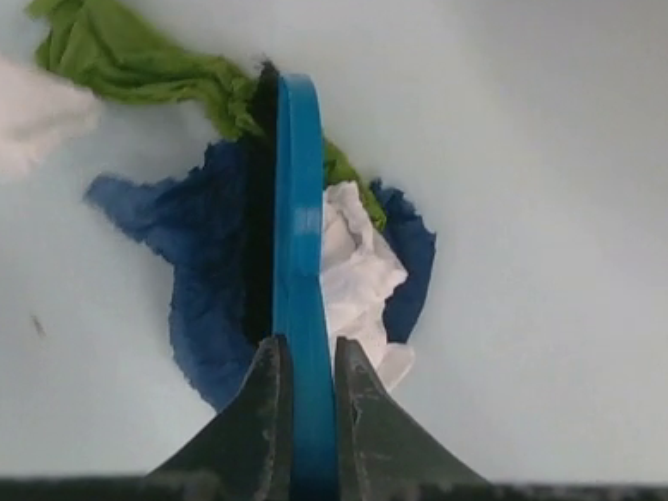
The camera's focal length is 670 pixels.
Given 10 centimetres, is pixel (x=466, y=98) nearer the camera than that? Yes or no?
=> No
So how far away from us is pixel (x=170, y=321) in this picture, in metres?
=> Looks like 0.252 metres.
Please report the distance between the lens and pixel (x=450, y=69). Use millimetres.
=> 212 millimetres or so.
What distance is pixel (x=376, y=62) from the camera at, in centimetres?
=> About 21.6 centimetres from the camera.
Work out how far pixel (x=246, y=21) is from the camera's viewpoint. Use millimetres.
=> It's about 221 millimetres away.
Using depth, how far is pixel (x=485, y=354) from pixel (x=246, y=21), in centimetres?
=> 14.0 centimetres or so.
